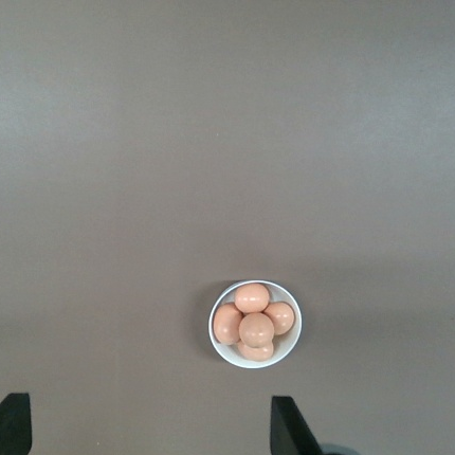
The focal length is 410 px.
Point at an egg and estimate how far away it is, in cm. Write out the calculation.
Location: (253, 296)
Opposite edges: (234, 300), (269, 295)
Span in pixels = √((269 − 234)² + (300 − 295)²) = 35 px
Actual span ≈ 4.5 cm
Distance from the camera = focal length × actual span ÷ span in pixels = 410 × 4.5 ÷ 35 = 52.7 cm
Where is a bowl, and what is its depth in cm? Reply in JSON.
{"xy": [286, 341], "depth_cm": 53.5}
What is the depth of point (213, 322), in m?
0.532
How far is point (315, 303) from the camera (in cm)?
56.6
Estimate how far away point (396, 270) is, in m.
0.560
